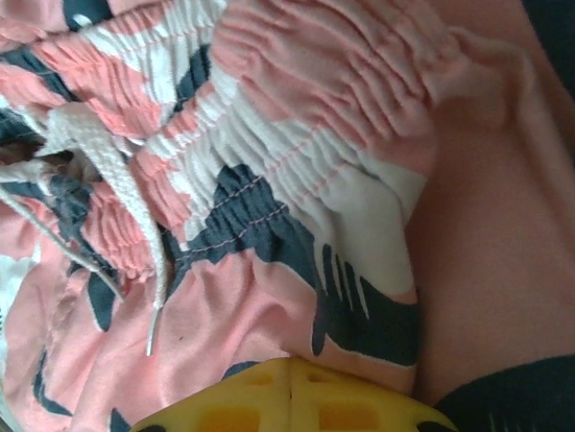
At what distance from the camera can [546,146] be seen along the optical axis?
6.4 centimetres

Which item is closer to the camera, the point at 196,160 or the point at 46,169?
the point at 196,160

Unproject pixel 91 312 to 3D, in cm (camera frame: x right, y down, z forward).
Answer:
(-6.0, 2.9, 12.2)

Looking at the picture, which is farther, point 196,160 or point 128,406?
point 128,406

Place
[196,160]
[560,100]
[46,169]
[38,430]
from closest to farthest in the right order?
[560,100] → [196,160] → [46,169] → [38,430]

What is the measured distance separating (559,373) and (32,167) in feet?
0.451

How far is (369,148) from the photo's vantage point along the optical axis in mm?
70

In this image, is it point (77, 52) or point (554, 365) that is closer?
point (554, 365)

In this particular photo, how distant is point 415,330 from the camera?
75 millimetres

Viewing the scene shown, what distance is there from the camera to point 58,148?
0.111 metres

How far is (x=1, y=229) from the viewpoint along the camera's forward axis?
0.164 metres

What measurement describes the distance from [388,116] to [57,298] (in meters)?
0.134

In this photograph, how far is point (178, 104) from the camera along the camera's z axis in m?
0.086

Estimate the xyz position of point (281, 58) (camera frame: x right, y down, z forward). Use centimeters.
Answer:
(-0.1, -2.7, 7.0)

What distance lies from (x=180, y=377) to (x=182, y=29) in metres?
0.079

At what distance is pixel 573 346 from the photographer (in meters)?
0.068

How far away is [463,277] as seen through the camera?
7.4 centimetres

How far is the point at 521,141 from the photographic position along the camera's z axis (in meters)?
0.066

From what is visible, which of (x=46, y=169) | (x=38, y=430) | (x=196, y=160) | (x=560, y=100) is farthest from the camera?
(x=38, y=430)

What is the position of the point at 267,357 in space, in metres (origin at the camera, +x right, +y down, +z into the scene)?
(-0.004, 0.030, 0.087)

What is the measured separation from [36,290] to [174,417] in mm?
127

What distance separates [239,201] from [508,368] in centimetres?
6.0

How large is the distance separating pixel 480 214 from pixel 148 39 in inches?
2.85
